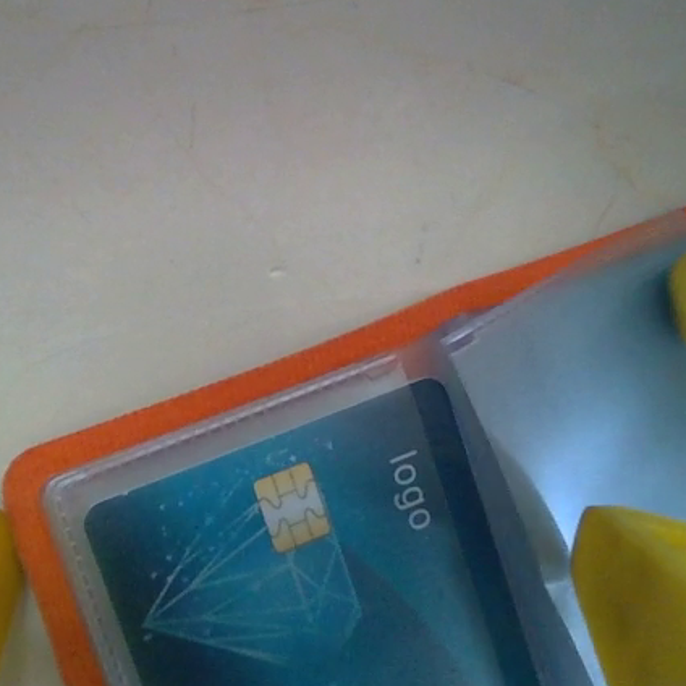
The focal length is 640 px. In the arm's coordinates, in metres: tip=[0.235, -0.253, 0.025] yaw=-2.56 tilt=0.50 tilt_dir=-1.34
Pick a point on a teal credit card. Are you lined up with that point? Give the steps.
Teal credit card: at (321, 557)
Spot straight below the gripper: (294, 540)
Offset right in the image ~ 0.003 m
Offset up in the image ~ -0.002 m
Image right, in the arm's axes = (cos(yaw), sin(yaw)) = (cos(-2.56), sin(-2.56)) = (-0.836, -0.549)
Image up, in the arm's axes = (-sin(yaw), cos(yaw)) = (0.549, -0.836)
Move = offset right * image right + offset up * image up = 0.003 * (-0.836, -0.549) + (-0.002) * (0.549, -0.836) = (-0.004, 0.000) m
New position = tip + move = (0.235, -0.253) + (-0.004, 0.000) = (0.231, -0.253) m
Distance to move = sqrt((-0.004)**2 + 0.000**2) = 0.004 m
Lined up (within 0.02 m)? 0.004 < 0.02, so yes
